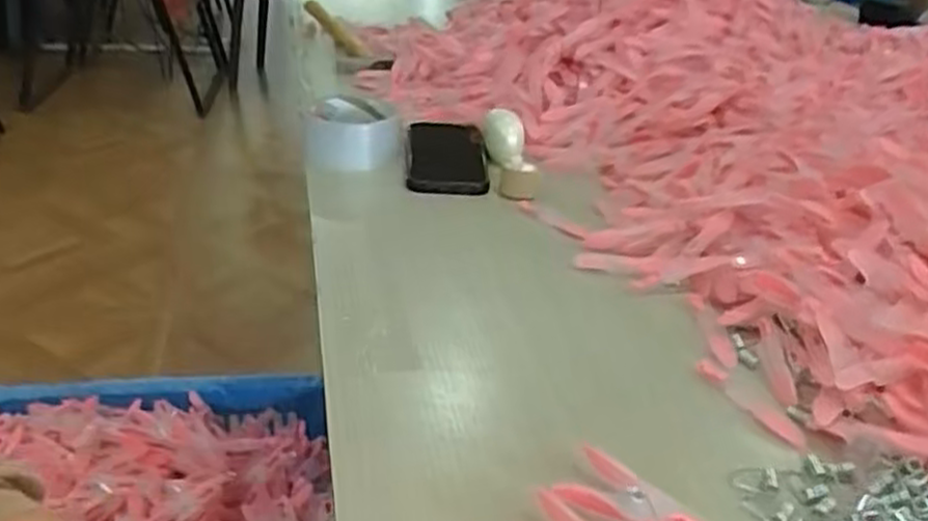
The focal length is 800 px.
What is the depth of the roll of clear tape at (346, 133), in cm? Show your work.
Opposite edges: (303, 133), (400, 133)
True size ≈ 9.0 cm
Apparent size = 400 − 303 = 97 px
Distance = focal length × true size ÷ apparent size = 800 × 9.0 ÷ 97 = 74.2 cm
